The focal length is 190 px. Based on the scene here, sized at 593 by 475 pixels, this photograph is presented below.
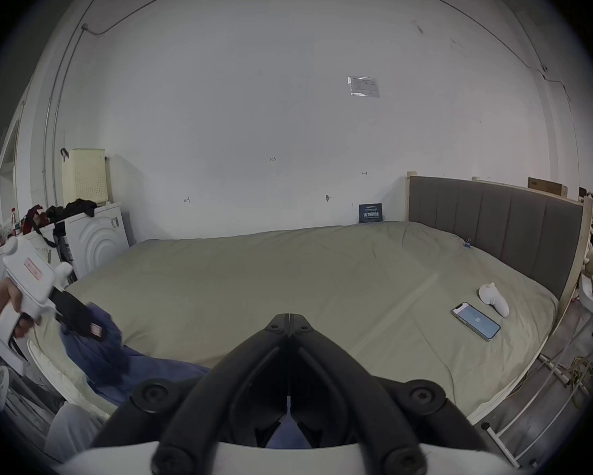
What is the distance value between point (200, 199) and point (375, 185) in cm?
120.2

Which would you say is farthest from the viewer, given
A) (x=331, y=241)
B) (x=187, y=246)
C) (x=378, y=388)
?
(x=187, y=246)

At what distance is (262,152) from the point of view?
1.142m

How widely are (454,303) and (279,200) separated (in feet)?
3.558

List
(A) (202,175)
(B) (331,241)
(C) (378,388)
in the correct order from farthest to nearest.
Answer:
(A) (202,175)
(B) (331,241)
(C) (378,388)

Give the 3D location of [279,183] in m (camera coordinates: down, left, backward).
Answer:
(-0.346, 0.111, -1.204)

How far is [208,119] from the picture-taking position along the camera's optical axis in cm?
105.0

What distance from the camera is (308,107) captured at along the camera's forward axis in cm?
106.3

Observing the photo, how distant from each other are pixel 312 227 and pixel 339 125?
0.696m

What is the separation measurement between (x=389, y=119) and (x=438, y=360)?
140.0 centimetres

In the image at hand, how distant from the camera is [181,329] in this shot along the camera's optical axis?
400 mm

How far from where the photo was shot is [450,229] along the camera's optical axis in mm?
773

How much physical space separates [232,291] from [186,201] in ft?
3.120

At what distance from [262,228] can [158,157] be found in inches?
37.50

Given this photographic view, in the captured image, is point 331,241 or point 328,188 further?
point 328,188

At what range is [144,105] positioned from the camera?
950mm

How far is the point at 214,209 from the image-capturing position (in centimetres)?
123.2

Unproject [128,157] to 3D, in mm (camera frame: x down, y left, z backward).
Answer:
(-628, 1345, -1068)

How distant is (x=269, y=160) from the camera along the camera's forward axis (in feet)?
3.801

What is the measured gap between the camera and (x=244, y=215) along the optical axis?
125.4 centimetres

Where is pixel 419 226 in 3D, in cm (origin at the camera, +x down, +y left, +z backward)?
(-5.6, -71.2, -97.9)

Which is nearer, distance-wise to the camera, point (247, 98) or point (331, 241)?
point (331, 241)

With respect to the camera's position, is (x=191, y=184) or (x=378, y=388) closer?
(x=378, y=388)
